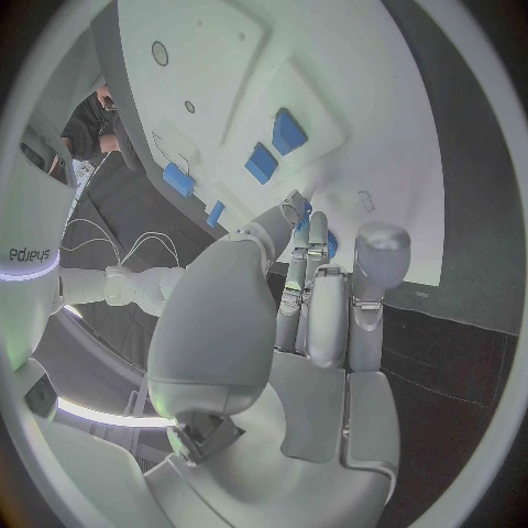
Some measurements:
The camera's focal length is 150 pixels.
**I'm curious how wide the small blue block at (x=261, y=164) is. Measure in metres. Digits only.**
0.020

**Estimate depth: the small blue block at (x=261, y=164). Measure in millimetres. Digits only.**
108

